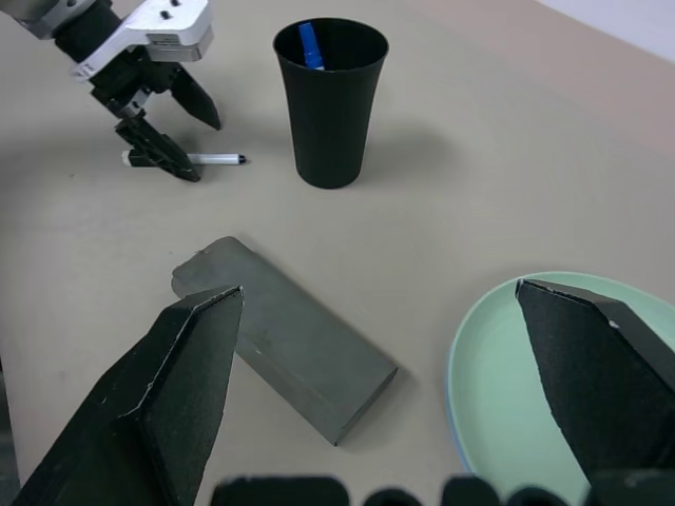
Along the camera's viewing axis, pixel <321, 425> is 227 millimeters out.
The estimated distance from pixel <215, 431> to pixel <315, 74> is 243 millimeters.
Pixel <258, 241> appears at a camera distance of 316 millimeters.
The range from the camera to pixel <214, 112> is 392 millimeters.
